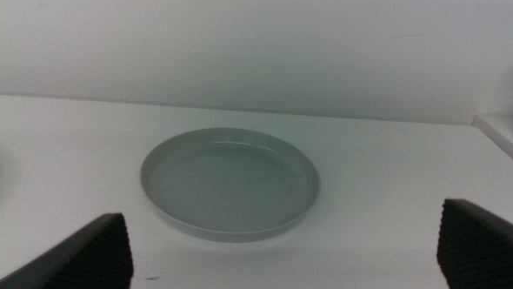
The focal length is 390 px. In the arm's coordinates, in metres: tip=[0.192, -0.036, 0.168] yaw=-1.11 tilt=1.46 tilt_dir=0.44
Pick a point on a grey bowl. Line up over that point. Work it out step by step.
Grey bowl: at (229, 179)
Going straight down, the gripper lands: below the image
Error right in the image ~ -0.027 m
Error up in the image ~ 0.278 m
Image right, in the arm's axes = (cos(yaw), sin(yaw)) = (cos(-1.11), sin(-1.11)) = (0.445, -0.896)
Image up, in the arm's axes = (-sin(yaw), cos(yaw)) = (0.896, 0.445)
Move = error right * image right + error up * image up = -0.027 * (0.445, -0.896) + 0.278 * (0.896, 0.445) = (0.237, 0.148) m
New position = tip + move = (0.192, -0.036) + (0.237, 0.148) = (0.429, 0.112) m
Distance to move = sqrt(0.237**2 + 0.148**2) = 0.279 m
Lined up before moving (within 0.02 m)? 0.279 >= 0.02, so no
